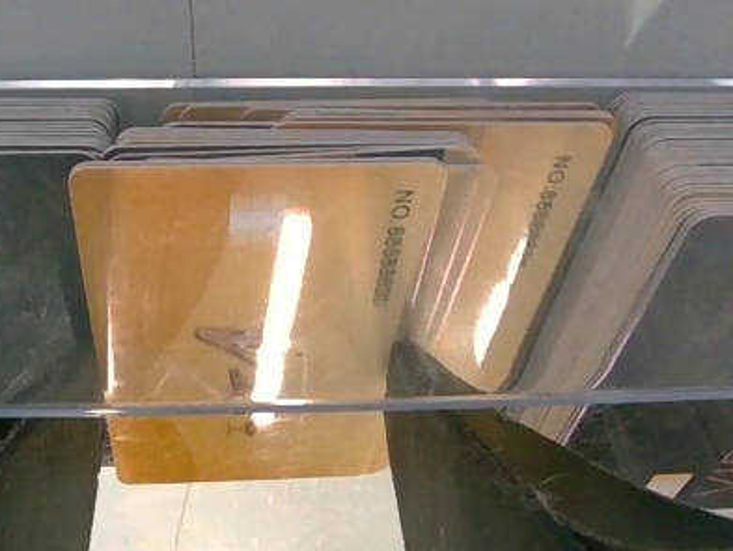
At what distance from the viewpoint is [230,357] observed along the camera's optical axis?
0.136 metres

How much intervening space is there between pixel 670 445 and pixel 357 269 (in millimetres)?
76

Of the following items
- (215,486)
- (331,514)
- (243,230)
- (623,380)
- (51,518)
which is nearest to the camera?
(51,518)

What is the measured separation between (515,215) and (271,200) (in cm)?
4.2

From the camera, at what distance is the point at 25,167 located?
0.364 ft

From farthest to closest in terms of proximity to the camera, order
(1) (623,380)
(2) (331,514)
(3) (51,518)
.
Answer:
(2) (331,514), (1) (623,380), (3) (51,518)

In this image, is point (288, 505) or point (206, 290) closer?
point (206, 290)

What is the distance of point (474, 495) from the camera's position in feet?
0.308

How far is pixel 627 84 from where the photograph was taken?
139mm

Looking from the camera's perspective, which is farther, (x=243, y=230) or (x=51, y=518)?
(x=243, y=230)

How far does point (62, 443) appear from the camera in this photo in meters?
0.106

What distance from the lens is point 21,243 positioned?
11.8 cm

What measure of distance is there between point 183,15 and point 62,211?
35mm

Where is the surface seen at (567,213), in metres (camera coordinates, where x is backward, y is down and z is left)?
(-0.141, -0.010, -0.033)

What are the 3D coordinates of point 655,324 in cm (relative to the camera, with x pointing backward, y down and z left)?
(-13.5, 0.8, -4.5)

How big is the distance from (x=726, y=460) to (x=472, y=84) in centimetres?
9.4

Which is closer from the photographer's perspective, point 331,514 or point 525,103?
point 525,103

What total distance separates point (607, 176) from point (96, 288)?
8.5 centimetres

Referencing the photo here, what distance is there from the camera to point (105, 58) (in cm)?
12.0

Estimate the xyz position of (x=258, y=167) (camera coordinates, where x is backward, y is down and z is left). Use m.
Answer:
(-0.118, -0.016, 0.016)

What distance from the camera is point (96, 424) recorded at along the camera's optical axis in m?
0.133

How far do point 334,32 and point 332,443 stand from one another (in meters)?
0.080

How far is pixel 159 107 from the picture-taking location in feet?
0.412
